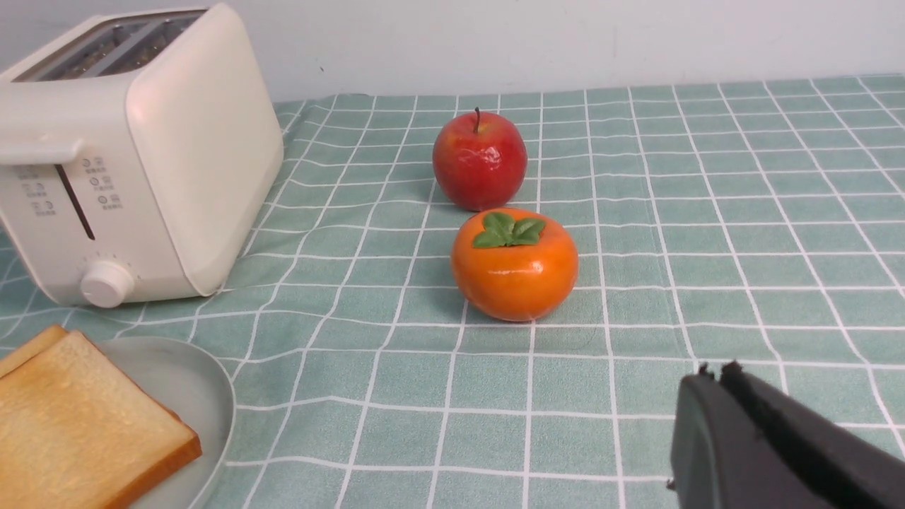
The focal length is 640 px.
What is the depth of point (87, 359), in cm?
36.8
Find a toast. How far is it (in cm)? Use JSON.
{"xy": [95, 442], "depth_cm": 33.3}
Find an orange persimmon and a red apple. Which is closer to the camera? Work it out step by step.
Orange persimmon: at (513, 256), depth: about 39.9 cm
Red apple: at (479, 145), depth: about 50.9 cm
Compare the depths: 39.9 < 50.9
Answer: orange persimmon
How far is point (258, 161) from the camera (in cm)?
55.8
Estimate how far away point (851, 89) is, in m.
0.69
